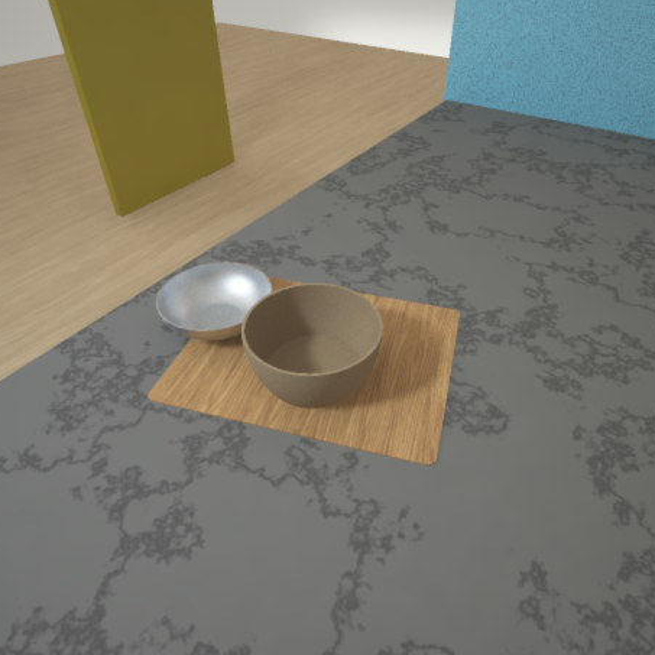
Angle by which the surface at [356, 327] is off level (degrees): 72 degrees
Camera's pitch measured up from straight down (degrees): 49 degrees
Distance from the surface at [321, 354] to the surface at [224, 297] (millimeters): 199 mm
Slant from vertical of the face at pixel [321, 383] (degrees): 5 degrees
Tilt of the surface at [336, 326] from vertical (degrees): 22 degrees
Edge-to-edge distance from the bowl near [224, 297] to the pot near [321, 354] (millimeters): 14 mm
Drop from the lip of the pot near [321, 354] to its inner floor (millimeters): 75 mm
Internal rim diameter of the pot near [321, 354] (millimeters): 165 mm
